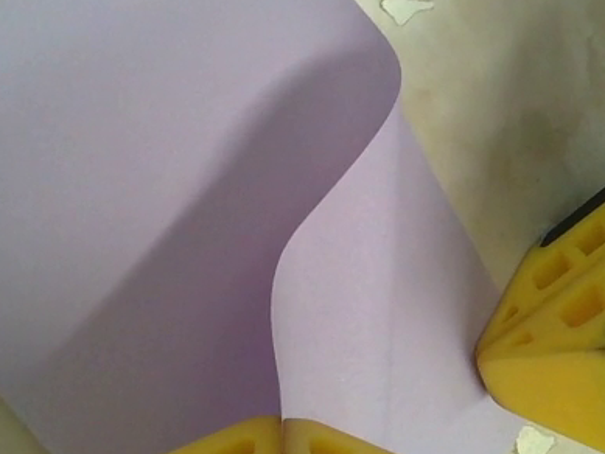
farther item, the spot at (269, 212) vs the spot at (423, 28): the spot at (423, 28)
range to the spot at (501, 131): 159 millimetres
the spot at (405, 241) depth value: 139 millimetres
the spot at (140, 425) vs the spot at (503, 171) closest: the spot at (140, 425)
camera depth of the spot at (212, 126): 113 millimetres
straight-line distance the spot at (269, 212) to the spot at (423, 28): 62 millimetres
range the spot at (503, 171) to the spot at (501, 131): 10 millimetres
